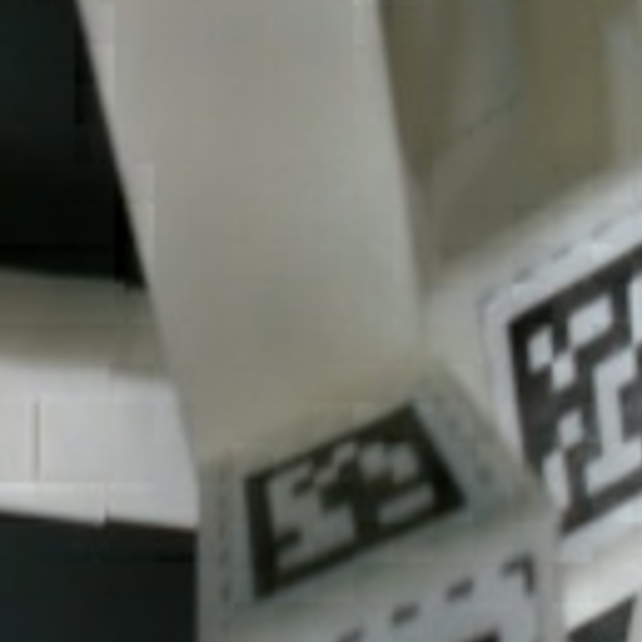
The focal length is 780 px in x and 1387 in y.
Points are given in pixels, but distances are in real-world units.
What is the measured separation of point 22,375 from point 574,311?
0.114 metres

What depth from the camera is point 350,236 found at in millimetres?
96

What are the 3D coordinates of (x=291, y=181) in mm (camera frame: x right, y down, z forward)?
(-4, -9, 94)

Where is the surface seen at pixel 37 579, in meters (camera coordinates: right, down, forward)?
(-0.074, 0.038, 0.202)

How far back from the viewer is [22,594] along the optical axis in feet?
0.666

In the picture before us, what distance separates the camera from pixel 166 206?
9.3cm

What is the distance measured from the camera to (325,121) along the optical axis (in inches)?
3.65

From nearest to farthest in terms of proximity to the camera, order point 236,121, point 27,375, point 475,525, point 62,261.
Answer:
point 475,525, point 236,121, point 27,375, point 62,261

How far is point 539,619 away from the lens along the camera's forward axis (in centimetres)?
7.0

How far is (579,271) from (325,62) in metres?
0.037

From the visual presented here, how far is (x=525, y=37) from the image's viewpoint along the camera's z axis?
0.185 m

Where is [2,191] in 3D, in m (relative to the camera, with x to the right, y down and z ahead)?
(-0.076, -0.017, 0.185)

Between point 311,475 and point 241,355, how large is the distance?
0.015 m

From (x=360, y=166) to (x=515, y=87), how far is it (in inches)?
4.30

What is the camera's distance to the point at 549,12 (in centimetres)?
17.4

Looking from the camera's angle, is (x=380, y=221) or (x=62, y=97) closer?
(x=380, y=221)

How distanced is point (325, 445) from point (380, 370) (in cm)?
1.2

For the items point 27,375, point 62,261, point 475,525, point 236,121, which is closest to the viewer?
point 475,525

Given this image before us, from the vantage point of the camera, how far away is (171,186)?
0.303 ft

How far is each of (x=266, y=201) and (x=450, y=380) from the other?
25 millimetres

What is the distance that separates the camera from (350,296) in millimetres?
98

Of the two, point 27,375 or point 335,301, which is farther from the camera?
point 27,375

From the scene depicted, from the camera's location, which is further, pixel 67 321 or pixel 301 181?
pixel 67 321
